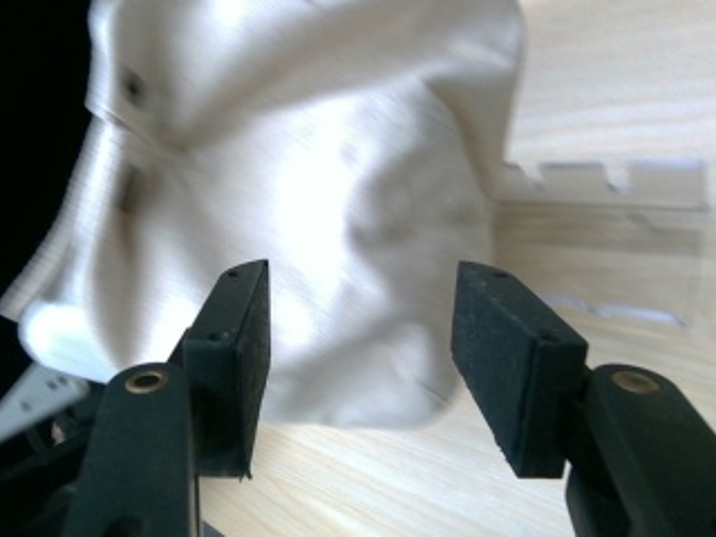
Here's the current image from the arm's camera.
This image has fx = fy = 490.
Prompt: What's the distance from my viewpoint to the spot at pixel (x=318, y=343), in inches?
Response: Roughly 6.4 inches.

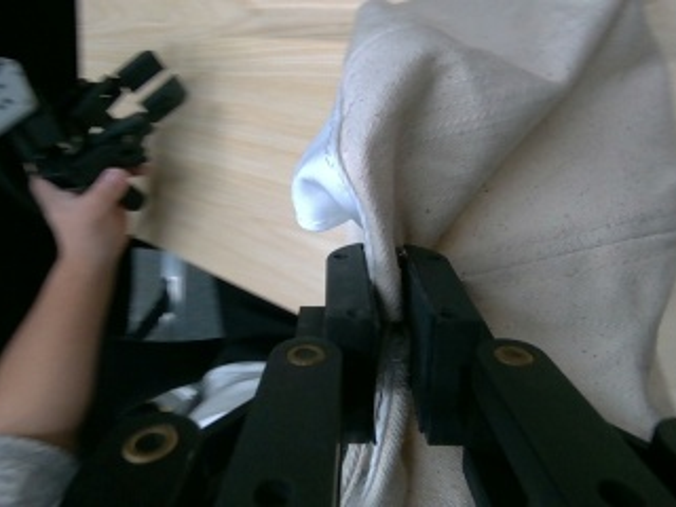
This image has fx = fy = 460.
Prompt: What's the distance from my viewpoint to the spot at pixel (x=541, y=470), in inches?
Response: Roughly 1.9 inches.

